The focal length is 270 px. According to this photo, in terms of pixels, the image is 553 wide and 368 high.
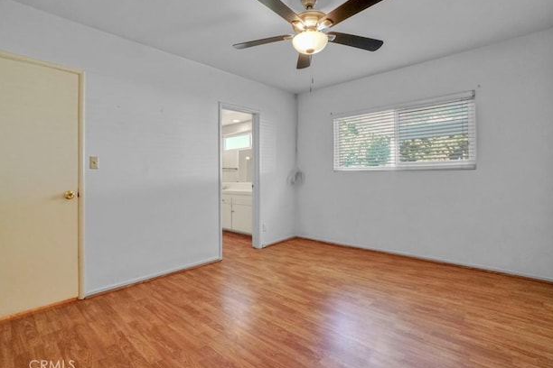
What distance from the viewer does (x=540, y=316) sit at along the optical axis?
2.18 m

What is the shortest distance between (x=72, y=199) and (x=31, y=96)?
3.02ft

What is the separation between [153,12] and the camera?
2.34 meters

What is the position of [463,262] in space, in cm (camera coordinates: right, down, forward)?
(223, 93, 332)

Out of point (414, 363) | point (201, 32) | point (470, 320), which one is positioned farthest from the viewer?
point (201, 32)

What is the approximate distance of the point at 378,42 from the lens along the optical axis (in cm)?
221

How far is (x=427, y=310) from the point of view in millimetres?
2274

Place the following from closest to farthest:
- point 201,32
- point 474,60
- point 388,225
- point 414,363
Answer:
point 414,363, point 201,32, point 474,60, point 388,225

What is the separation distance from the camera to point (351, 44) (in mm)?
2317

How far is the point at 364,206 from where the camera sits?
13.5 feet

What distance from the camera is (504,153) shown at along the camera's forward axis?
303 centimetres

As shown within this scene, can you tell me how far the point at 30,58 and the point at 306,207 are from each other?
12.9 ft

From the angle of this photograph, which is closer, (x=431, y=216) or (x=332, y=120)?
(x=431, y=216)

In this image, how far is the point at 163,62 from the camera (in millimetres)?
3068

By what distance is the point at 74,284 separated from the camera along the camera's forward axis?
2.47 metres

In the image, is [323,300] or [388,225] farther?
[388,225]

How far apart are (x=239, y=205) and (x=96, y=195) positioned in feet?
8.89

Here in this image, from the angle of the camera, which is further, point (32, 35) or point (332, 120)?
point (332, 120)

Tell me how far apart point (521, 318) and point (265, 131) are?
354cm

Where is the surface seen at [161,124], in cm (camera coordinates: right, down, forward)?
(-130, -67, 306)

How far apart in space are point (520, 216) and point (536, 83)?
4.55ft

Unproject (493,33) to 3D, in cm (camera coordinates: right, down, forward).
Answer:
(222, -154, 282)

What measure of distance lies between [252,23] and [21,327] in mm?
3109
